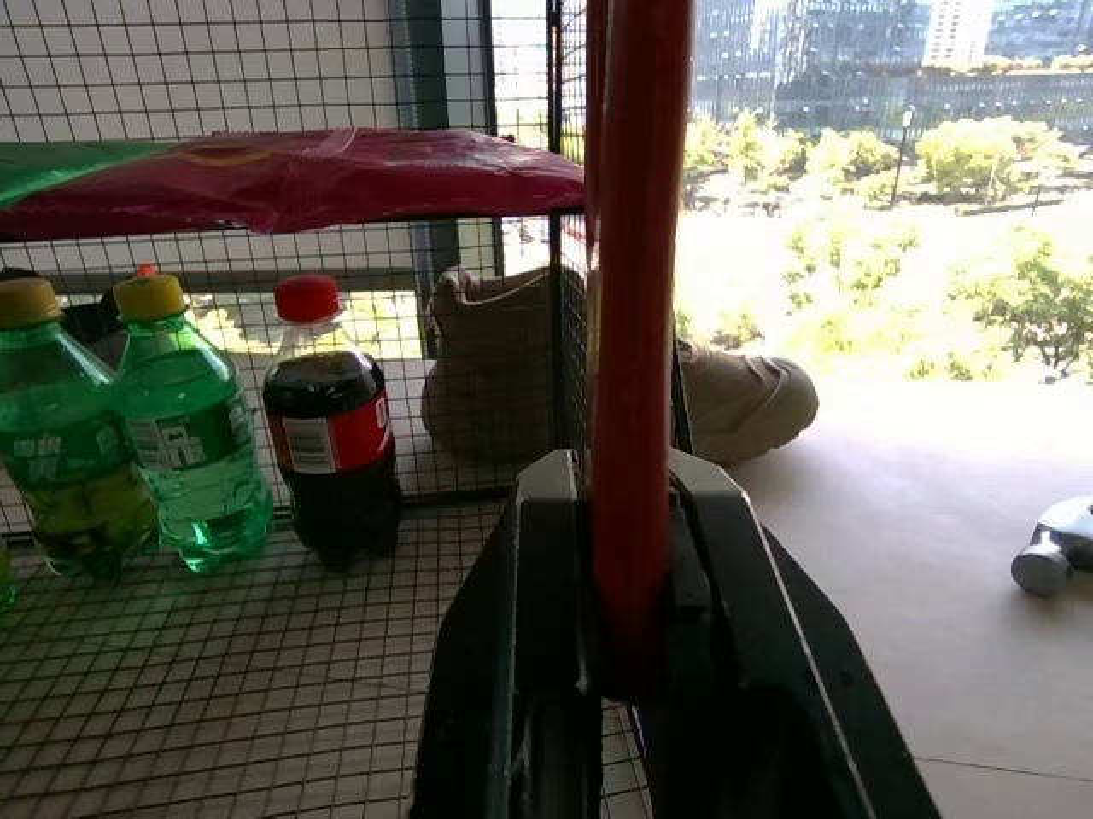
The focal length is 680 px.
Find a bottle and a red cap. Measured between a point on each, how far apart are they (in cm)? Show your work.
Bottle: at (183, 410), depth ≈ 32.4 cm
Red cap: at (304, 299), depth ≈ 31.4 cm
Offset across the image ≈ 8.1 cm
Depth offset = 32.4 - 31.4 = 1.0 cm
Straight-line distance = sqrt(offset across the image^2 + depth offset^2) = sqrt(8.1^2 + 1.0^2) = 8.2 cm
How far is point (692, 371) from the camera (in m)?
0.431
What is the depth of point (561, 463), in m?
0.085
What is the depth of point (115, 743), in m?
0.267
